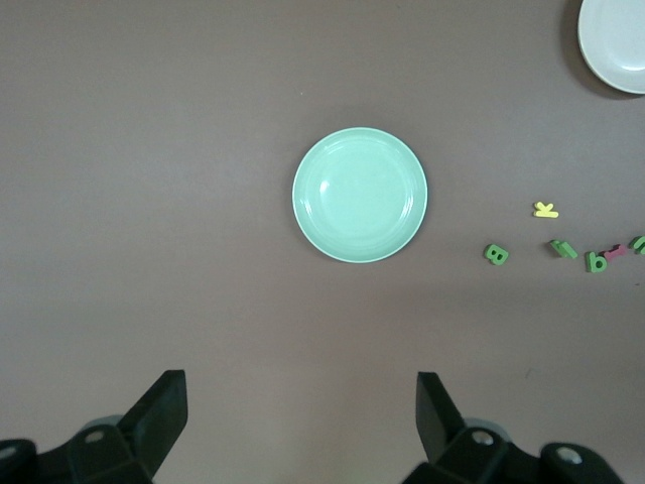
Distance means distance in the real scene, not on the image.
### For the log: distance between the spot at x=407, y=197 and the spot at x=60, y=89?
563 millimeters

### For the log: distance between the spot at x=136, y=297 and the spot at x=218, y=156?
268 millimeters

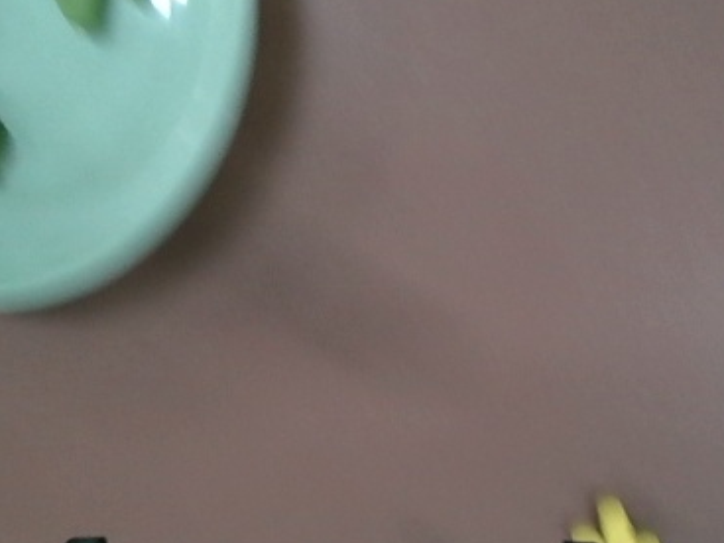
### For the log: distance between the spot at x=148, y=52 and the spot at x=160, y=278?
78 millimeters

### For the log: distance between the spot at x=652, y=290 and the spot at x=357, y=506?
127 millimeters

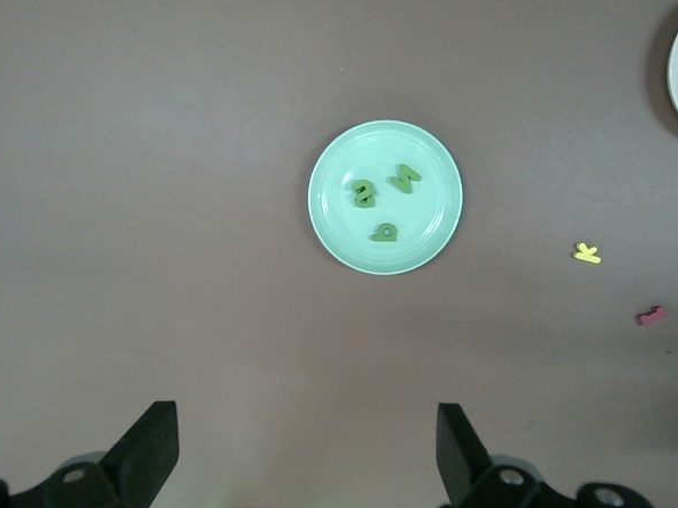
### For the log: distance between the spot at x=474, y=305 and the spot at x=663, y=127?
331 millimeters

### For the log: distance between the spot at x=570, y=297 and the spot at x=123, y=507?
639 millimeters

